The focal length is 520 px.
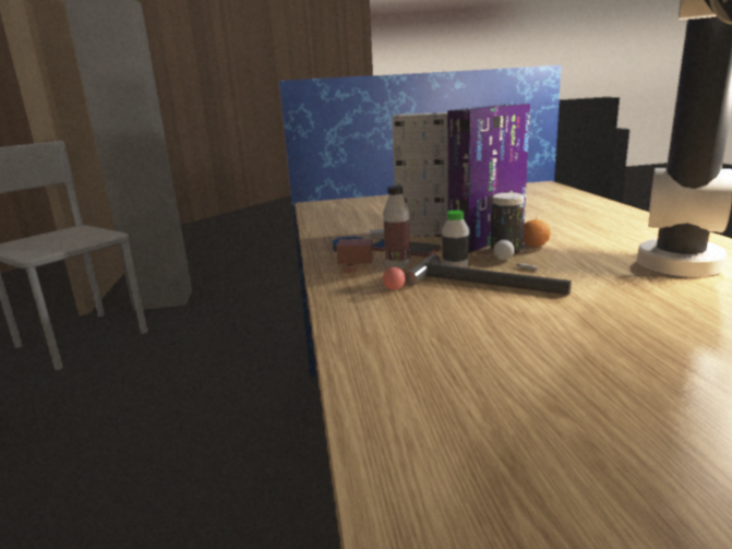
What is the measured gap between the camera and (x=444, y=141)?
116.7 cm

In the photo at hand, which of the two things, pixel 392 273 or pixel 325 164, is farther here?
pixel 325 164

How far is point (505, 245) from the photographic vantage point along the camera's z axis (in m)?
1.034

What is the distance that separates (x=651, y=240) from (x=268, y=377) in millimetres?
1393

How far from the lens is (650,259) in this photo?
941mm

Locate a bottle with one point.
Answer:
(455, 240)

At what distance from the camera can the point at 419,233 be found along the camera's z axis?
125.2cm

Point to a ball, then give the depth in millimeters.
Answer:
(503, 250), 1032 millimeters

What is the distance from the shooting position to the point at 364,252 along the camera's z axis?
1.076 metres

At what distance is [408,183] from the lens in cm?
121.8

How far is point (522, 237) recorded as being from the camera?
1086mm

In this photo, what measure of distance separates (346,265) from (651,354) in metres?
0.559

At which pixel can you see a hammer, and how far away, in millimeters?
(486,277), 920 millimeters

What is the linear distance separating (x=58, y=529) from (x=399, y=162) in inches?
48.72

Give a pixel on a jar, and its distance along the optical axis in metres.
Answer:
(507, 219), 1.062 metres

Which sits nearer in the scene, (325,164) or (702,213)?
(702,213)

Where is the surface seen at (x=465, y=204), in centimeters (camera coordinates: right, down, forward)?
(20.6, -14.5, 108.4)

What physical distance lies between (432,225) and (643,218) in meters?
0.534

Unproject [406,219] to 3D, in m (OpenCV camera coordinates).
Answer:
(0.079, -0.107, 1.020)

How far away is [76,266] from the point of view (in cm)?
255.6
